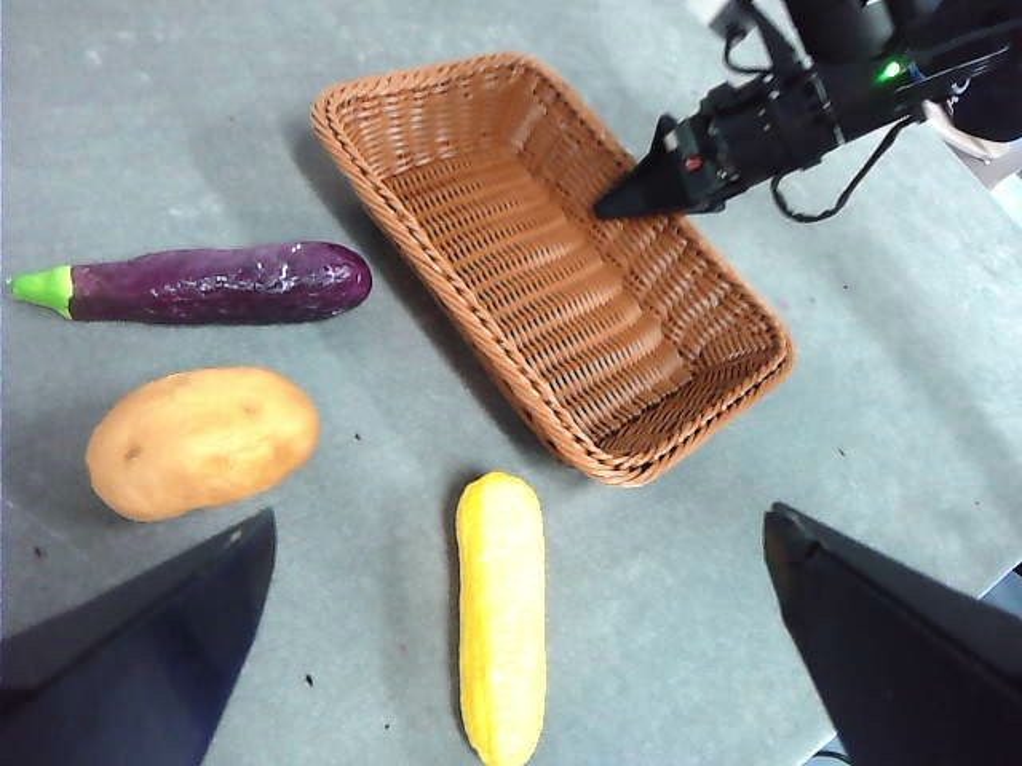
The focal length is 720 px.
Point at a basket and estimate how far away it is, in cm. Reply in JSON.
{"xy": [481, 112], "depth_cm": 52.2}
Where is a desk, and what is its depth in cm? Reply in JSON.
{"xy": [162, 130], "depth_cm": 44.7}
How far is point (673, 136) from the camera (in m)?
0.45
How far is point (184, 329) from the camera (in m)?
0.38
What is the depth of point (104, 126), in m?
0.43
